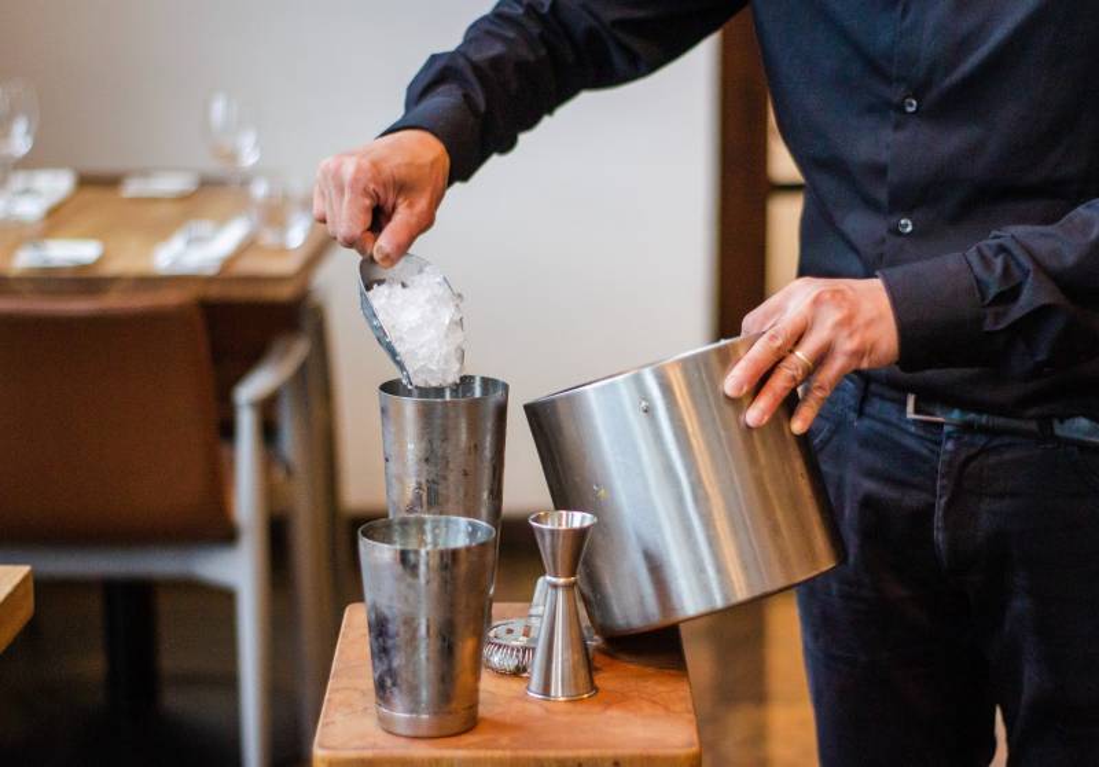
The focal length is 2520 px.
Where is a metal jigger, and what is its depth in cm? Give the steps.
Pixel: (561, 610)
Endpoints: (561, 700), (562, 512)
Span in pixels = sqrt((562 - 561)^2 + (700 - 512)^2) = 188 px
Real span ≈ 12.8 cm
Depth = focal length * real span / span in pixels = 2520 * 12.8 / 188 = 171.6 cm
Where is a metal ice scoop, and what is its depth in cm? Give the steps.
Pixel: (368, 312)
Endpoints: (397, 261), (404, 384)
Span in pixels = sqrt((404 - 397)^2 + (384 - 261)^2) = 123 px
Real span ≈ 8.9 cm
Depth = focal length * real span / span in pixels = 2520 * 8.9 / 123 = 182.3 cm
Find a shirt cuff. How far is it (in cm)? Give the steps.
Pixel: (936, 312)
Endpoints: (923, 261), (948, 366)
Span in pixels = sqrt((948 - 923)^2 + (366 - 261)^2) = 108 px
Real span ≈ 7.7 cm
Depth = focal length * real span / span in pixels = 2520 * 7.7 / 108 = 179.7 cm
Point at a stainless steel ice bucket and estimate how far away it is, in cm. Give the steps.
Pixel: (682, 492)
Endpoints: (539, 399), (808, 577)
Span in pixels = sqrt((808 - 539)^2 + (577 - 399)^2) = 323 px
Real span ≈ 21.8 cm
Depth = focal length * real span / span in pixels = 2520 * 21.8 / 323 = 170.1 cm
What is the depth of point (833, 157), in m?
2.048
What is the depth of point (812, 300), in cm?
172.3
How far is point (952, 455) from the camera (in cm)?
197.1
